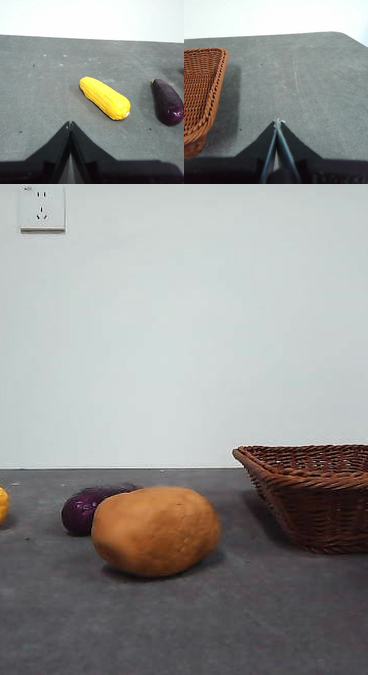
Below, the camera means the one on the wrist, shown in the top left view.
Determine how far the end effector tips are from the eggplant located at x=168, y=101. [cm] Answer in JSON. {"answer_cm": 25.8}
